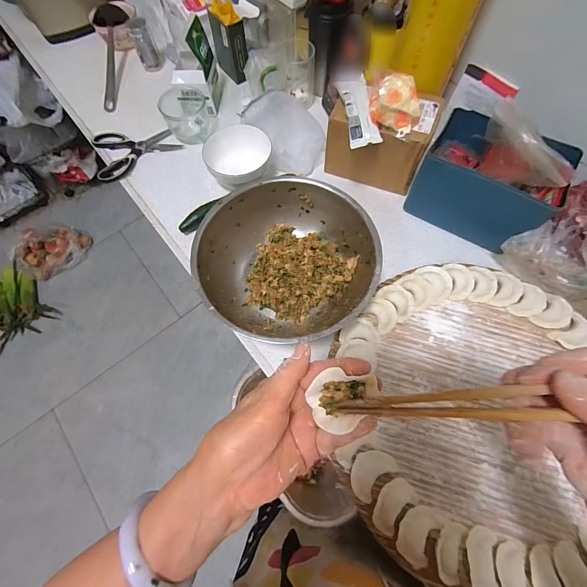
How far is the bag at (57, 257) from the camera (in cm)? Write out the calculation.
Opposite edges: (13, 249), (90, 249)
Actual span ≈ 35.5 cm
Span in pixels = 90 − 13 = 77 px
Focal length ≈ 300 px
Distance = focal length × actual span ÷ span in pixels = 300 × 35.5 ÷ 77 = 138.3 cm
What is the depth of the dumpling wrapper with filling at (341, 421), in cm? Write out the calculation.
Opposite edges: (337, 367), (337, 435)
Actual span ≈ 5.3 cm
Span in pixels = 435 − 367 = 68 px
Distance = focal length × actual span ÷ span in pixels = 300 × 5.3 ÷ 68 = 23.4 cm
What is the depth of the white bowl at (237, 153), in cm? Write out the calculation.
Opposite edges: (201, 152), (272, 152)
Actual span ≈ 13.5 cm
Span in pixels = 272 − 201 = 71 px
Distance = focal length × actual span ÷ span in pixels = 300 × 13.5 ÷ 71 = 57.0 cm
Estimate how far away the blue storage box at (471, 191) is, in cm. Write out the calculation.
Opposite edges: (426, 153), (555, 213)
Actual span ≈ 24.1 cm
Span in pixels = √((555 − 426)² + (213 − 153)²) = 142 px
Distance = focal length × actual span ÷ span in pixels = 300 × 24.1 ÷ 142 = 50.9 cm
